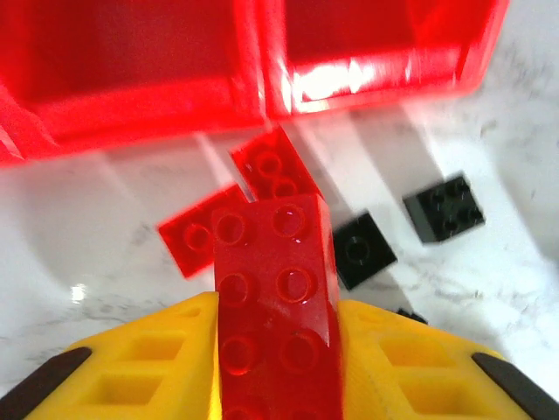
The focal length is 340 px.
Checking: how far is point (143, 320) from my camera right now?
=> The depth is 0.077 metres.
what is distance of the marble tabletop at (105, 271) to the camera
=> 0.191 metres.
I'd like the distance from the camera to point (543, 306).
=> 0.206 metres from the camera.
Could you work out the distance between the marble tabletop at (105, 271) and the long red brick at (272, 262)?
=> Best guess: 0.140 metres.
